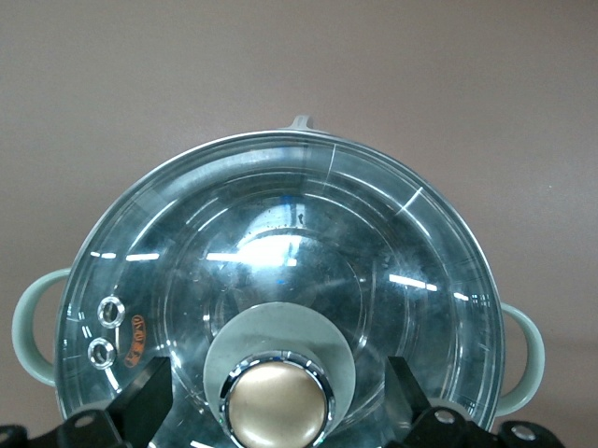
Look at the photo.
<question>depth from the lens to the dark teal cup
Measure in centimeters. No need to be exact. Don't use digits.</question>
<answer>Not visible.</answer>
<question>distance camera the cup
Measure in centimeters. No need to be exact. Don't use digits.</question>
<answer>No cup visible.</answer>
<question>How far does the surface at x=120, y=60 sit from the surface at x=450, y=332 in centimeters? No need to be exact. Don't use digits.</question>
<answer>Thirty-five centimetres.</answer>
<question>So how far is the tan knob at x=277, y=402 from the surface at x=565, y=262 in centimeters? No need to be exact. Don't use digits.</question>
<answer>Thirty-three centimetres.</answer>
